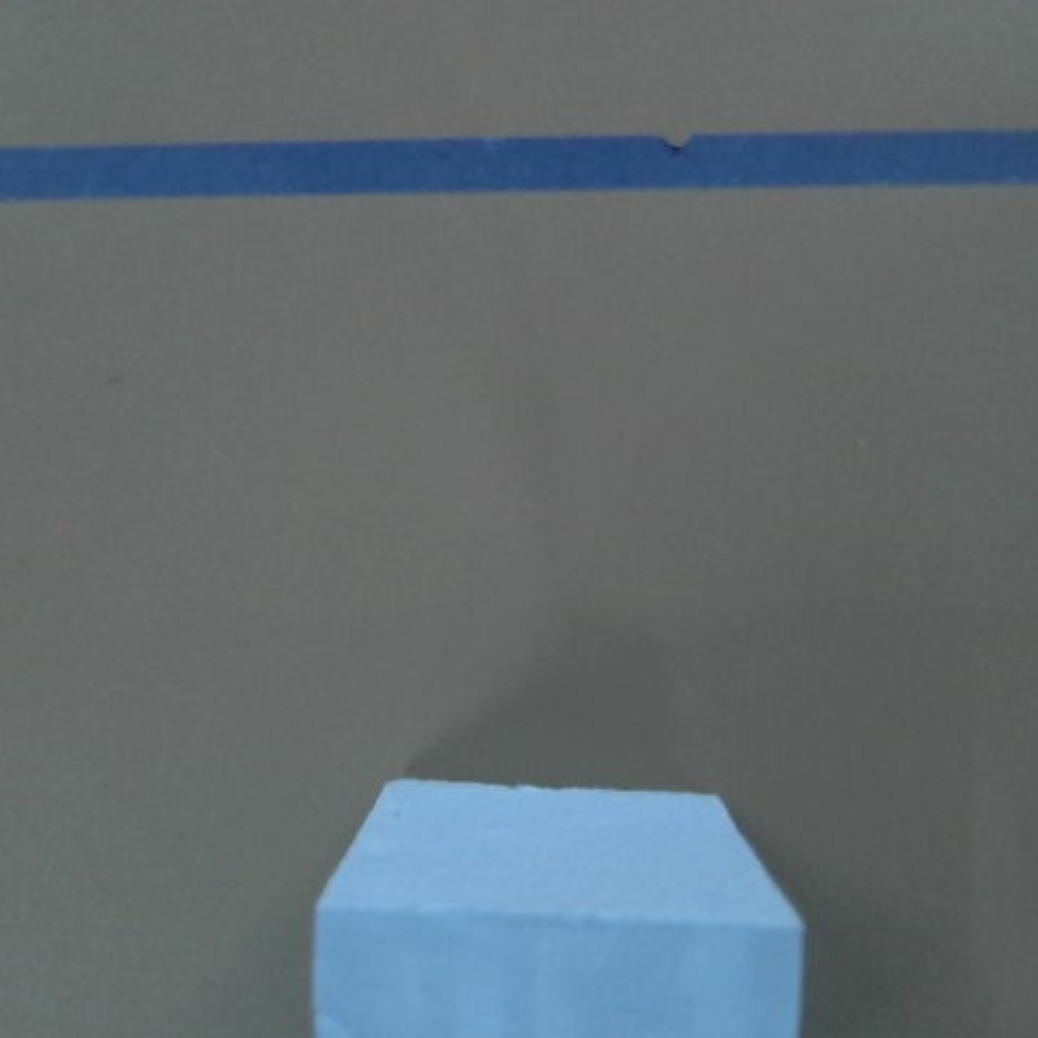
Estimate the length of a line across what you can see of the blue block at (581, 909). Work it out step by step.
Physical size ≈ 6.0 cm
Endpoints: (316, 909), (792, 909)
Apparent size = 792 − 316 = 476 px
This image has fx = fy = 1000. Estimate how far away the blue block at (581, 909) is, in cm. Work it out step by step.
Distance = focal length × physical size ÷ apparent size = 1000 × 6.0 ÷ 476 = 12.6 cm
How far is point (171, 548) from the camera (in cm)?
18.9
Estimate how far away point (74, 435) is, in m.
0.190
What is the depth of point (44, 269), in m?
0.190
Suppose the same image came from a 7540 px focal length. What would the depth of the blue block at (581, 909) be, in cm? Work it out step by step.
Distance = focal length × physical size ÷ apparent size = 7540 × 6.0 ÷ 476 = 95.0 cm
